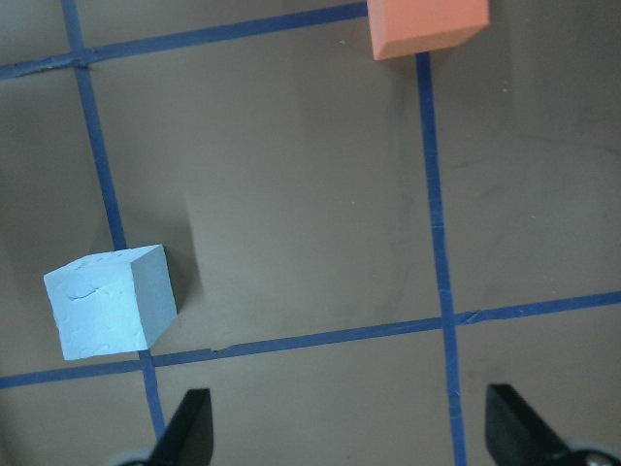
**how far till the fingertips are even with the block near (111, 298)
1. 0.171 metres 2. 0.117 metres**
1

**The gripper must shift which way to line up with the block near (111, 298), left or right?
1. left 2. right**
1

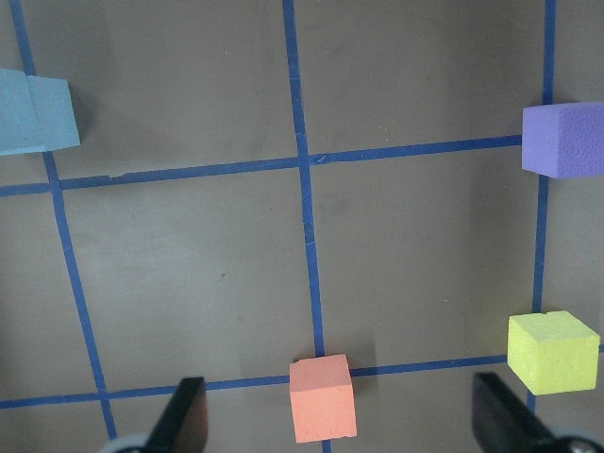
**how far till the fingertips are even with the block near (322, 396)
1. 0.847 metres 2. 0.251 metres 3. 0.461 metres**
2

